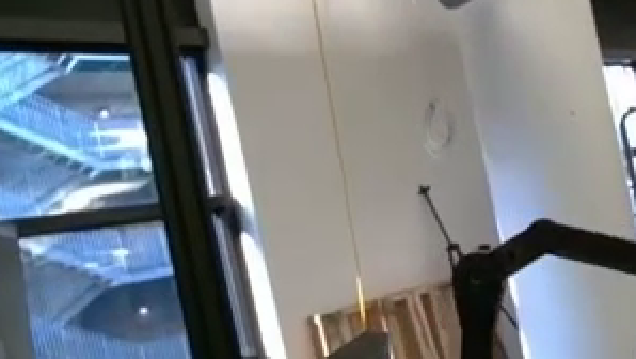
the spot at pixel (594,182) camera distance (feet)	10.3
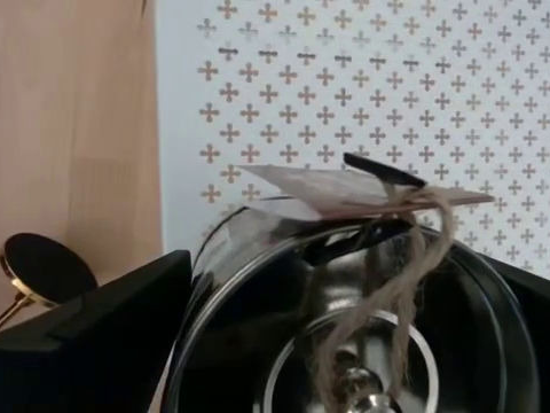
the spot at pixel (72,40) camera distance (feet)	0.9
